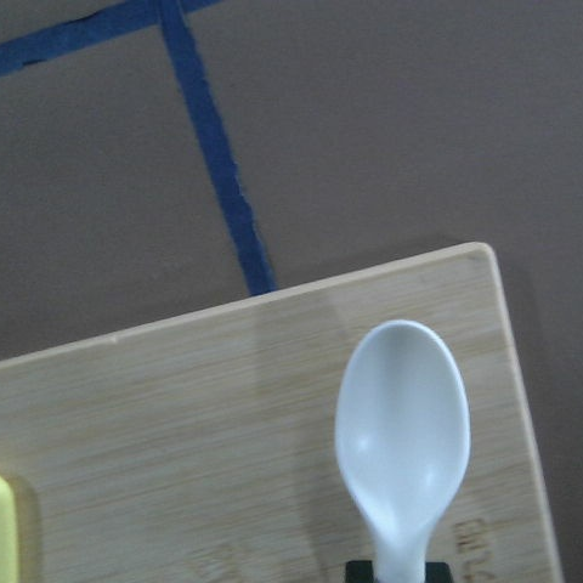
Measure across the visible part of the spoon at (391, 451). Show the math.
Actual size ≈ 3.6 cm
Edge pixels: (335, 451), (468, 451)
Apparent size = 468 - 335 = 133 px
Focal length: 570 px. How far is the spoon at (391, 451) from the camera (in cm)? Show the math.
Distance = focal length · actual size / apparent size = 570 · 3.6 / 133 = 15.4 cm
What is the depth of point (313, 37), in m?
0.185
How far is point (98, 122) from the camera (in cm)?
18.5
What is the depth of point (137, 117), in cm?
18.5
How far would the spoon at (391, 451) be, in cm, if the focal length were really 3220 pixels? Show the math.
Distance = focal length · actual size / apparent size = 3220 · 3.6 / 133 = 87.2 cm
